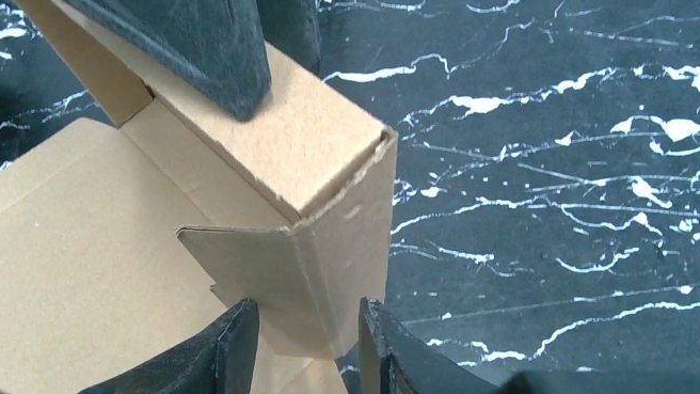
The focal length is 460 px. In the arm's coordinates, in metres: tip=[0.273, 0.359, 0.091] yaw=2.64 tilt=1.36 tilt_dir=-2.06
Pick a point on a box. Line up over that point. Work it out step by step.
Box: pixel (60, 288)
Going straight down, the gripper lands at: (305, 308)
Error right in the picture ≈ -0.140 m
Error up in the picture ≈ 0.044 m
Picture right, in the arm's axes = (cos(yaw), sin(yaw)) = (cos(2.64), sin(2.64)) = (-0.877, 0.481)
Picture up, in the arm's axes = (-sin(yaw), cos(yaw)) = (-0.481, -0.877)
Move = error right × picture right + error up × picture up = -0.140 × (-0.877, 0.481) + 0.044 × (-0.481, -0.877) = (0.102, -0.106) m
Goal = tip + move = (0.273, 0.359) + (0.102, -0.106) = (0.375, 0.253) m
Length of the move = √(0.102² + (-0.106)²) = 0.147 m
Lined up already (within 0.02 m)? 0.147 ≥ 0.02, so no
